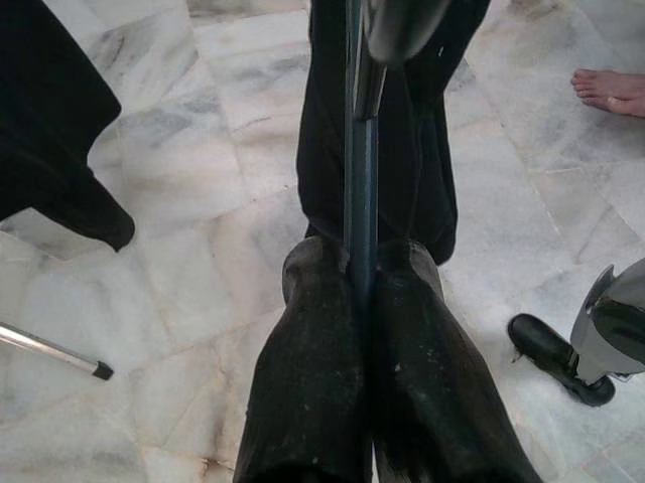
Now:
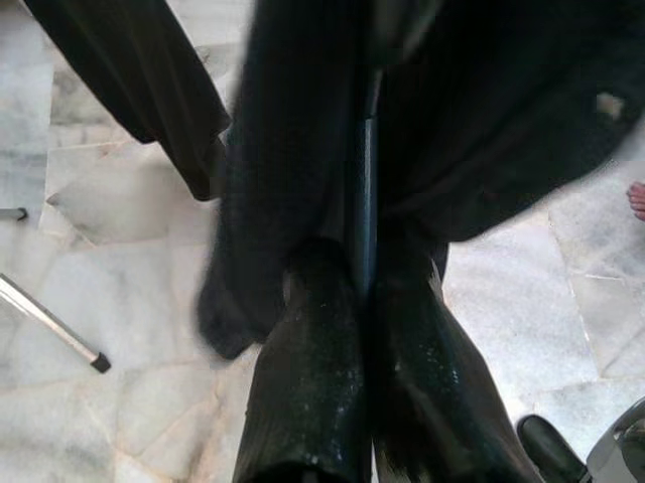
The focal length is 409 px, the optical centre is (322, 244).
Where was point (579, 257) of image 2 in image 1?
[537, 155]
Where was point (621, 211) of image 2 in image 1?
[569, 102]
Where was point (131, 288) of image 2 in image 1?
[112, 293]
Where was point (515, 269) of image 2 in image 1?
[478, 182]
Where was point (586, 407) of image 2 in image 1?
[566, 294]
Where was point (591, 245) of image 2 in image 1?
[546, 141]
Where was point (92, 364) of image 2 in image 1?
[94, 375]
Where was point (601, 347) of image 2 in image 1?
[571, 237]
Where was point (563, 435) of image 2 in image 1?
[550, 325]
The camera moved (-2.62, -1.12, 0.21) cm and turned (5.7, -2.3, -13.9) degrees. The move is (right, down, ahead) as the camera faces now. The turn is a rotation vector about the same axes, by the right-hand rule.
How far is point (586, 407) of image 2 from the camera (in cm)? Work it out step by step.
Same point in image 1: (566, 294)
Lens distortion: small
Without the rotation = (566, 294) rotated by (-5.7, 2.3, 13.9) degrees = (570, 400)
Disparity in x = 570 − 586 = -16 px
Pixels from centre = 570 − 322 = 248 px
Depth = (focal length × move right − pixels from centre × move ahead) ÷ disparity = (409 × (-2.62) − 248 × 0.21) ÷ (-16) = (-1071.58 − 52.08) ÷ (-16) = -1123.66 ÷ (-16) = 70.2 cm
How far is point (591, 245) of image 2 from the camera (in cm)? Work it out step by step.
Same point in image 1: (546, 141)
Lens distortion: small
Without the rotation = (546, 141) rotated by (-5.7, 2.3, 13.9) degrees = (578, 240)
Disparity in x = 578 − 591 = -13 px
Pixels from centre = 578 − 322 = 256 px
Depth = (focal length × move right − pixels from centre × move ahead) ÷ disparity = (409 × (-2.62) − 256 × 0.21) ÷ (-13) = (-1071.58 − 53.76) ÷ (-13) = -1125.34 ÷ (-13) = 86.6 cm
